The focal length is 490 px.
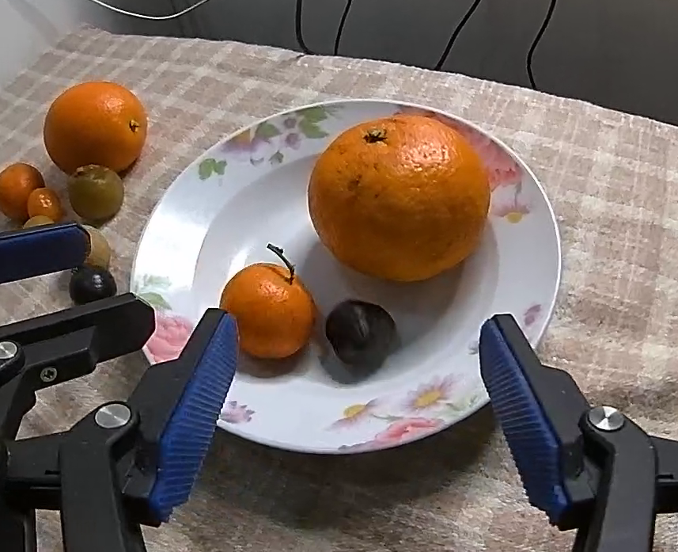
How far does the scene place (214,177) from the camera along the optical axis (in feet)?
0.741

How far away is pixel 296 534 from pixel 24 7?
1.725 ft

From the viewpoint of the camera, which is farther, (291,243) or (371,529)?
(291,243)

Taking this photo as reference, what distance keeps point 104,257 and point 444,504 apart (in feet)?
0.628

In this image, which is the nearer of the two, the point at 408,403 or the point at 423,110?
the point at 408,403

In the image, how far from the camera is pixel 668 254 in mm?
192

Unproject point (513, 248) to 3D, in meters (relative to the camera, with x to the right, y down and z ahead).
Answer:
(0.069, -0.010, 0.184)

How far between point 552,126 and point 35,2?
1.665ft

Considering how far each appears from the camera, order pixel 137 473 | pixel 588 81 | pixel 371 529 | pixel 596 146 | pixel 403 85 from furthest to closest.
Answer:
pixel 588 81
pixel 403 85
pixel 596 146
pixel 371 529
pixel 137 473

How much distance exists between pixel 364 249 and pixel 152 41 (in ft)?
1.120

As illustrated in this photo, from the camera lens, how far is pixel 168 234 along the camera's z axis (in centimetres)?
20.8

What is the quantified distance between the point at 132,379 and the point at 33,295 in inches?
3.54

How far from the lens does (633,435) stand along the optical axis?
0.069 meters

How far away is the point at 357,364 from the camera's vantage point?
17.7 centimetres

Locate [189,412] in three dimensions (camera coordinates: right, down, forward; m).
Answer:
(-0.028, 0.026, 0.087)

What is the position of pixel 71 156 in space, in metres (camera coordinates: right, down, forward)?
(-0.160, -0.065, 0.253)

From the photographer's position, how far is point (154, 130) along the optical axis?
0.984 feet

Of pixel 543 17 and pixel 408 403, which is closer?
pixel 408 403

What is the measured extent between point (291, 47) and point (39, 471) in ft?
1.717

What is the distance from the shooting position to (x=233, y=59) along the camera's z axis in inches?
13.25

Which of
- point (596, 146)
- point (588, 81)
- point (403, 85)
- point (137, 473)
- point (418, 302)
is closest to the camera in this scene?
point (137, 473)

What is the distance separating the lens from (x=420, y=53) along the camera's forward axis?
0.433 m

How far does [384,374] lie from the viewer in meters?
0.175
